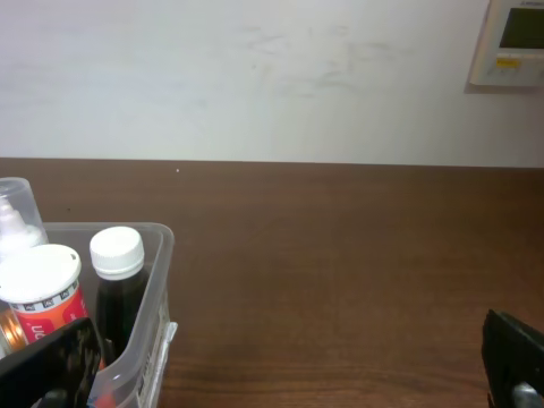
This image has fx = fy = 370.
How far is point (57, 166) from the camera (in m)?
0.591
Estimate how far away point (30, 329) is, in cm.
16.4
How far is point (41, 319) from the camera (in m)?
0.160
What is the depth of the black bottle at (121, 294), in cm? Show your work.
True size ≈ 2.8 cm
Edges: (97, 297), (142, 293)
Size in the image = √((142 - 97)² + (297 - 293)²) = 45 px
Depth = focal length · true size / size in the image = 370 · 2.8 / 45 = 23.0 cm
